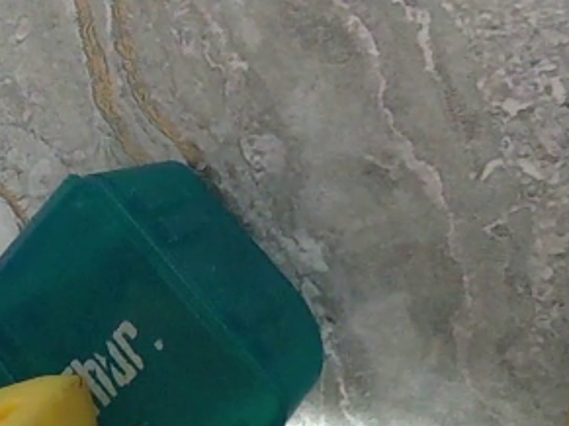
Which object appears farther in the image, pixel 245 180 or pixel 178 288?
pixel 245 180

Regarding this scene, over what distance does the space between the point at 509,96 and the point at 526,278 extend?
2.4 cm

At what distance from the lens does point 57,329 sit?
0.317 ft

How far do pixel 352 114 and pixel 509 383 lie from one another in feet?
0.135

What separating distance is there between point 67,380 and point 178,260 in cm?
1.9

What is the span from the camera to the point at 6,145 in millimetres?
126

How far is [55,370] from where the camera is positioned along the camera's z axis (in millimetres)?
98

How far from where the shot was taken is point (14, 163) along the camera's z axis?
0.415ft

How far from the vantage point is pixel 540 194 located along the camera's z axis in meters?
0.096

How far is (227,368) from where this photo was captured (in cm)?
9.0

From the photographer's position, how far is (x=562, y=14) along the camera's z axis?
0.091 metres

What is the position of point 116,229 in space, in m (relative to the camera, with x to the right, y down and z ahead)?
(-0.020, 0.002, 0.092)

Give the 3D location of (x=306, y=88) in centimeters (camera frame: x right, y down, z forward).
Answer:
(0.3, -1.7, 10.5)

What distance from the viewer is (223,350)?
0.090 m

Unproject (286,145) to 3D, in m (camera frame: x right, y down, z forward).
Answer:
(0.000, -0.010, 0.108)

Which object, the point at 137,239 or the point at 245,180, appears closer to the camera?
the point at 137,239

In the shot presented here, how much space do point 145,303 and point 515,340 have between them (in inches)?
1.87

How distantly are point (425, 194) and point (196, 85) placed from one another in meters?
0.037

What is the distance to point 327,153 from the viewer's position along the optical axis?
0.348 feet
